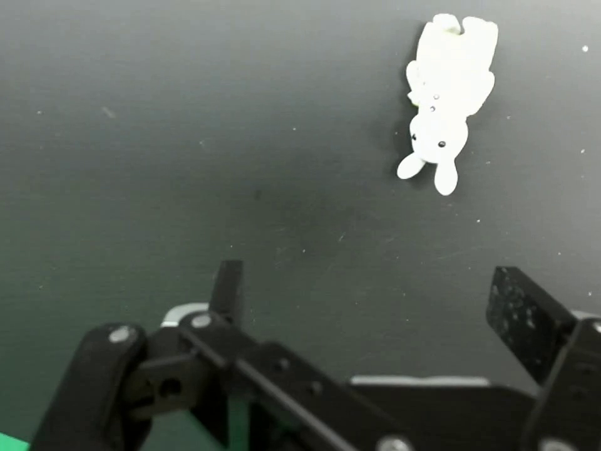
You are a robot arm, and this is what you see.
Q1. depth of the spot at column 14, row 82
Reply in plain English.
A1. The z-distance from the camera to the spot at column 14, row 82 is 31.5cm.

Q2. I want to know how far the spot at column 556, row 268 is from the camera. Reply in plain English.
A2. The photo places the spot at column 556, row 268 at a depth of 32.0cm.

Q3. Could you estimate how far the spot at column 198, row 377 is from the camera? Reply in plain English.
A3. Relative to the camera, the spot at column 198, row 377 sits at a depth of 11.4cm.

Q4. dist the spot at column 359, row 219 to the spot at column 38, row 23? Reply in plain English.
A4. From the spot at column 359, row 219 to the spot at column 38, row 23 it is 25.2cm.

Q5. Range to the spot at column 38, row 23? Reply in plain English.
A5. Seen from the camera, the spot at column 38, row 23 lies at a depth of 29.8cm.

Q6. How far into the scene is the spot at column 119, row 378, counting from the camera? Reply in plain English.
A6. From the viewpoint of this photo, the spot at column 119, row 378 is 9.3cm away.

